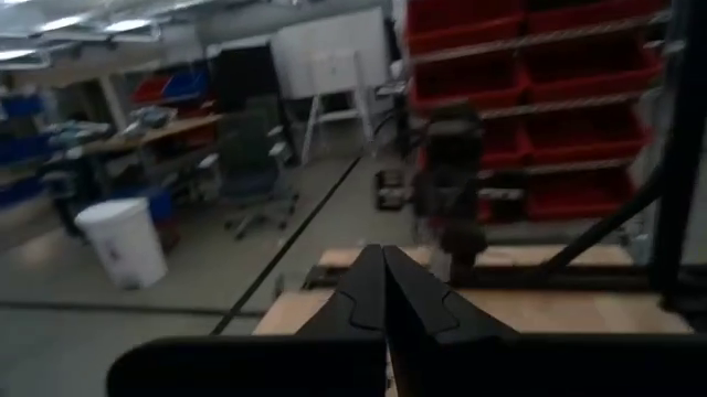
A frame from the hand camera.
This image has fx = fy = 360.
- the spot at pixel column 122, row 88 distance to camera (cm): 408.9
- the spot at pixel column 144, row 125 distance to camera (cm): 364.3
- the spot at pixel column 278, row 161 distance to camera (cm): 319.7
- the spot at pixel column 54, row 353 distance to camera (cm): 208.6
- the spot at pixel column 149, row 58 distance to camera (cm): 407.9
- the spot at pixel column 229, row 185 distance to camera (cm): 311.9
